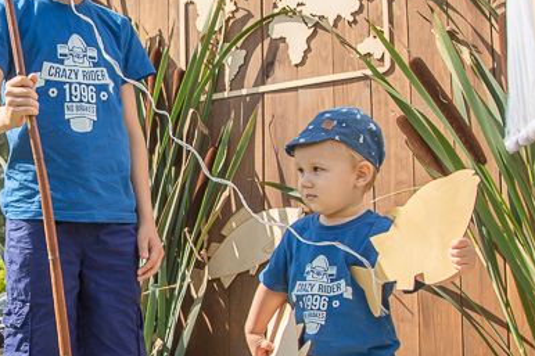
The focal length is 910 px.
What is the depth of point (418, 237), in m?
1.838
